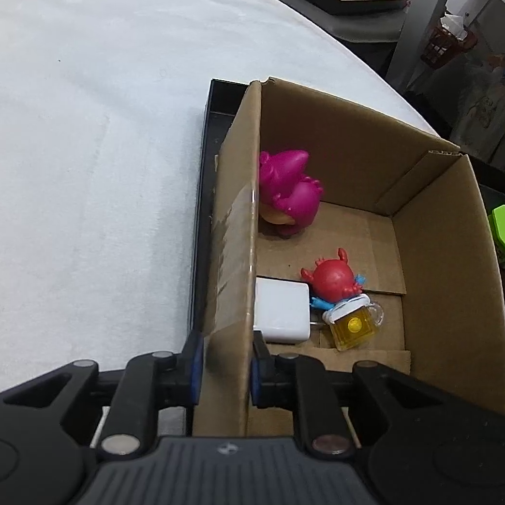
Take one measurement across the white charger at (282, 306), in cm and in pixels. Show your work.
True size: about 3.6 cm
Edges: (281, 342), (283, 280)
Size in the image = sqrt((283 - 281)^2 + (342 - 280)^2) = 62 px
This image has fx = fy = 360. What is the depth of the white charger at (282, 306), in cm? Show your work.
Depth = focal length * true size / size in the image = 360 * 3.6 / 62 = 20.9 cm
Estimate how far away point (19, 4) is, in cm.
29.9
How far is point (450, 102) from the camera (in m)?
0.694
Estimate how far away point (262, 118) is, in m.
0.186
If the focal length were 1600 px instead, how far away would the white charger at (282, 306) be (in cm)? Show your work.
Depth = focal length * true size / size in the image = 1600 * 3.6 / 62 = 92.9 cm
